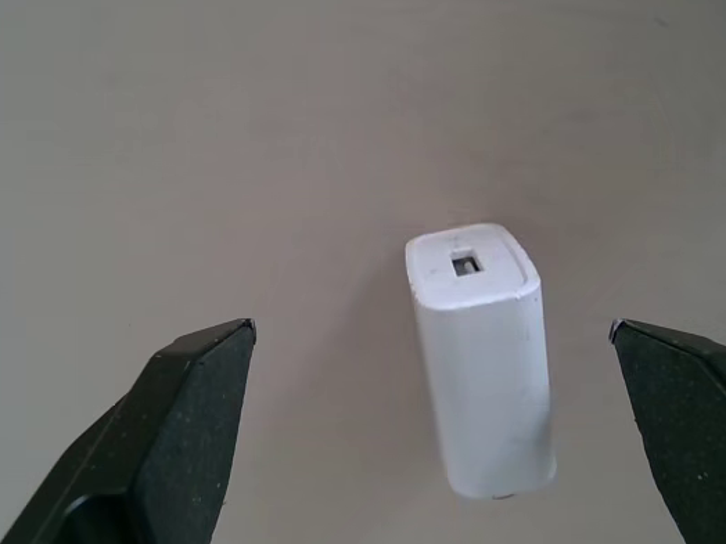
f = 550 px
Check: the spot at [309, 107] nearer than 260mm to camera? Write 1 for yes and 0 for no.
1

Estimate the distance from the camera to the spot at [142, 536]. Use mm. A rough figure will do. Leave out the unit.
61

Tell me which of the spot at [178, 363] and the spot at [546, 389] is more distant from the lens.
spot at [546, 389]

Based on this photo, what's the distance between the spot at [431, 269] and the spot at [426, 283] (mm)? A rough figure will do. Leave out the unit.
6

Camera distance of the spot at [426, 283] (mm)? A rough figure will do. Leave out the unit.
106

